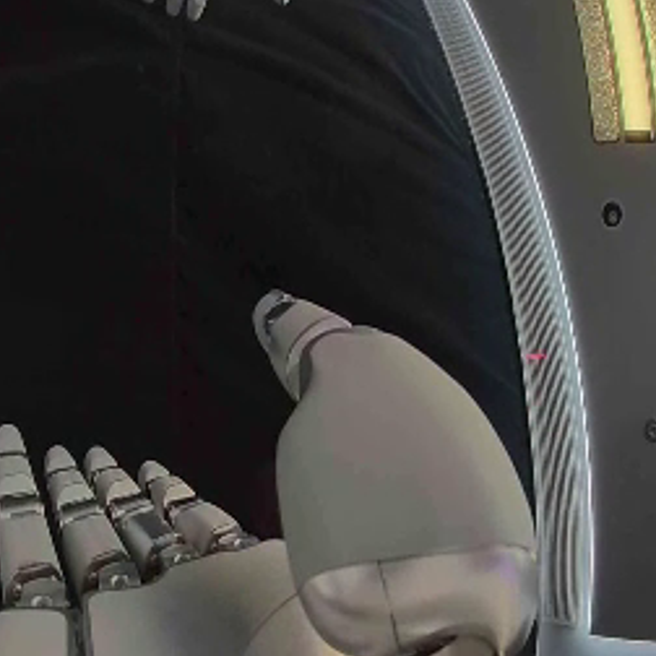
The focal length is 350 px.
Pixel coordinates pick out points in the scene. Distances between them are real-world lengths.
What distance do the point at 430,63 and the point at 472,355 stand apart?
3.648 ft

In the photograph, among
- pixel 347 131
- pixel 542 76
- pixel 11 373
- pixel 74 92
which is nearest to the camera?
pixel 11 373

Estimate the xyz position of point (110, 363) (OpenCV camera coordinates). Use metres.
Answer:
(-0.328, 0.042, 0.466)

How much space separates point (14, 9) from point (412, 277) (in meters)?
1.10

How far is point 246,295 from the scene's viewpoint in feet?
2.07

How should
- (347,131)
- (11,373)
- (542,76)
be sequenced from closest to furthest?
(11,373) < (347,131) < (542,76)

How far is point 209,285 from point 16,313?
1.075 ft

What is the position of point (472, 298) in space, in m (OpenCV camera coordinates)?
(0.449, -0.075, 1.060)

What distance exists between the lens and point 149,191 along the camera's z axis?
56.8cm

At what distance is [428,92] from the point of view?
51.73 inches

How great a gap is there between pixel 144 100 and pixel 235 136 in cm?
20.7

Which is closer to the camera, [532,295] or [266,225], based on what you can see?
[266,225]

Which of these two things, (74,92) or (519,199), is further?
(519,199)

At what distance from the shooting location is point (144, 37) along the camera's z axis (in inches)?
24.95

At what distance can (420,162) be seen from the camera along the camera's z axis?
3.614 ft

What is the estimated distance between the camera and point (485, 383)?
989 mm

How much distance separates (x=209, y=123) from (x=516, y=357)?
1.09 m

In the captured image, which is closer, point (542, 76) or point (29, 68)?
point (29, 68)

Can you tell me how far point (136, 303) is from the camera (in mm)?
512

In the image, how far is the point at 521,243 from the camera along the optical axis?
121.7 centimetres

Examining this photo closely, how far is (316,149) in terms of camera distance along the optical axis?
33.11 inches

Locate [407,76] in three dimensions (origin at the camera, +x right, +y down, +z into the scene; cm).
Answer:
(33.4, -77.8, 125.1)

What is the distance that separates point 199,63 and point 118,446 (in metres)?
0.70
